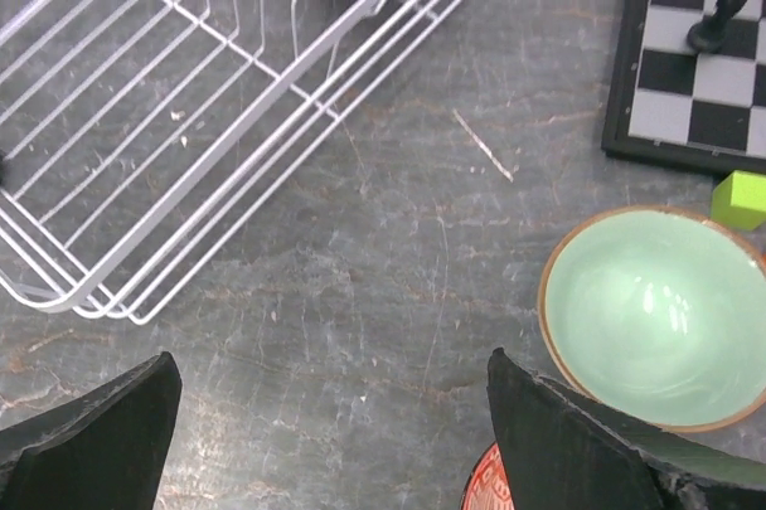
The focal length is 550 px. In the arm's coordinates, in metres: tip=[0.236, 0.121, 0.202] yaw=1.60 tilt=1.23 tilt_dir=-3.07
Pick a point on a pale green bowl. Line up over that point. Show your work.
Pale green bowl: at (663, 316)
Spot straight below the gripper: (368, 437)
Offset right in the image ≈ 0.166 m
Offset up in the image ≈ 0.060 m
Image right, in the arm's axes = (cos(yaw), sin(yaw)) = (cos(1.60), sin(1.60)) = (-0.029, 1.000)
Image up, in the arm's axes = (-sin(yaw), cos(yaw)) = (-1.000, -0.029)
Move = offset right × image right + offset up × image up = 0.166 × (-0.029, 1.000) + 0.060 × (-1.000, -0.029) = (-0.065, 0.164) m
Goal = tip + move = (0.236, 0.121) + (-0.065, 0.164) = (0.171, 0.285) m
Length of the move = √((-0.065)² + 0.164²) = 0.176 m
Already lined up (within 0.02 m)? 0.176 ≥ 0.02, so no
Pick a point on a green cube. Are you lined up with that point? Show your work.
Green cube: at (743, 200)
Spot straight below the gripper: (368, 437)
Offset right in the image ≈ 0.231 m
Offset up in the image ≈ 0.134 m
Image right, in the arm's axes = (cos(yaw), sin(yaw)) = (cos(1.60), sin(1.60)) = (-0.029, 1.000)
Image up, in the arm's axes = (-sin(yaw), cos(yaw)) = (-1.000, -0.029)
Move = offset right × image right + offset up × image up = 0.231 × (-0.029, 1.000) + 0.134 × (-1.000, -0.029) = (-0.141, 0.227) m
Goal = tip + move = (0.236, 0.121) + (-0.141, 0.227) = (0.095, 0.348) m
Length of the move = √((-0.141)² + 0.227²) = 0.267 m
Lined up (within 0.02 m)? 0.267 ≥ 0.02, so no
